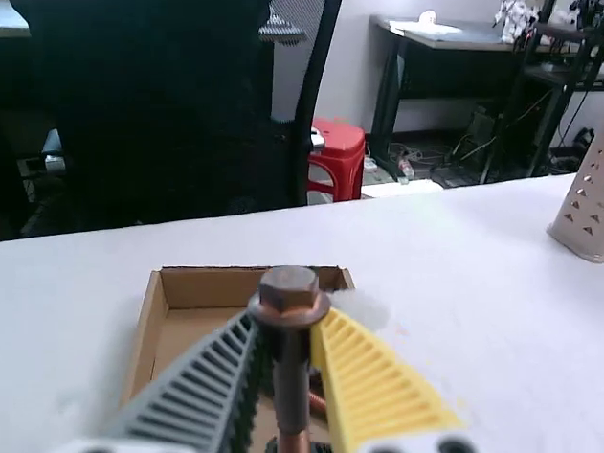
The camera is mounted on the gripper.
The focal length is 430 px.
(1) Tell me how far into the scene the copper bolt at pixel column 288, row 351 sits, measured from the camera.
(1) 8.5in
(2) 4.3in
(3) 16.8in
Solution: 2
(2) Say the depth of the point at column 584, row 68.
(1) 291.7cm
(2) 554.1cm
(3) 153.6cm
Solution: 3
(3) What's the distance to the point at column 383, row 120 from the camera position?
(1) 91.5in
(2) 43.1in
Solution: 1
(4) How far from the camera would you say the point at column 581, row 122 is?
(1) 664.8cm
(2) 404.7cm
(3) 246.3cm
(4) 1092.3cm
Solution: 3
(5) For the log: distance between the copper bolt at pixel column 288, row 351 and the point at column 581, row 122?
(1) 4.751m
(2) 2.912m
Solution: 2
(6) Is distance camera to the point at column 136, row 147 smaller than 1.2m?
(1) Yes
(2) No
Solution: 1
